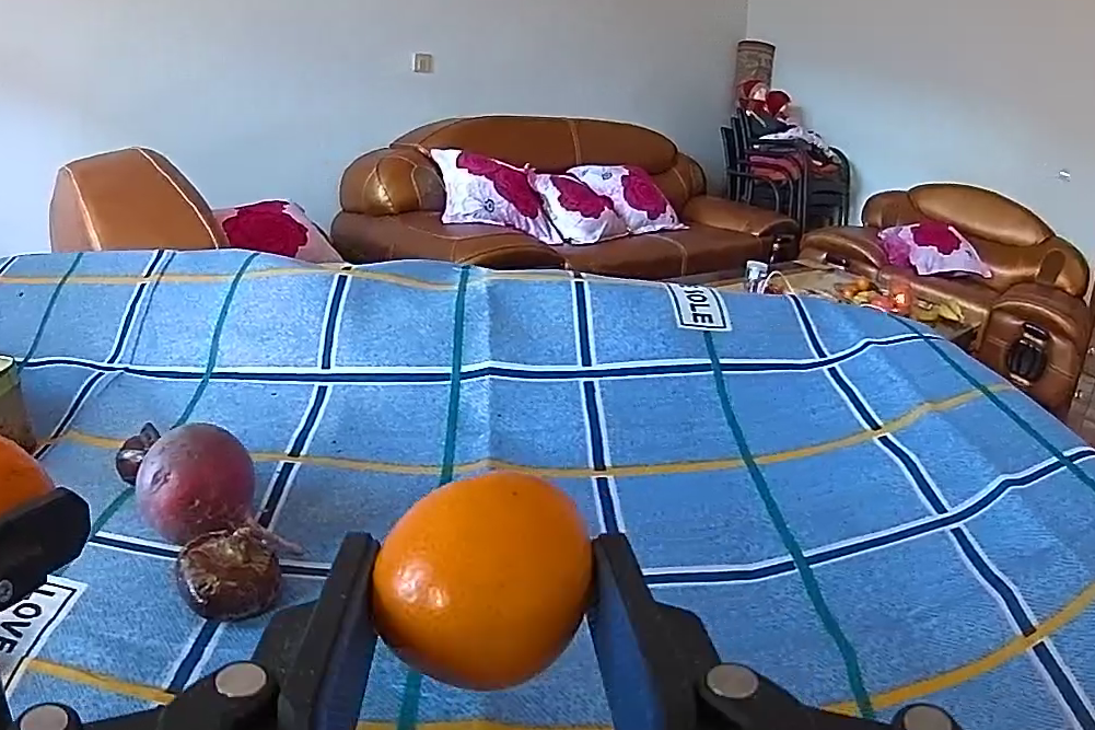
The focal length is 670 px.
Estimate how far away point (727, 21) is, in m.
3.788
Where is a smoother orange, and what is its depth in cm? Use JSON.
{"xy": [486, 580], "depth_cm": 9.8}
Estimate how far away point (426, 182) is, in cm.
252.8
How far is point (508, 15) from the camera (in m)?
2.920
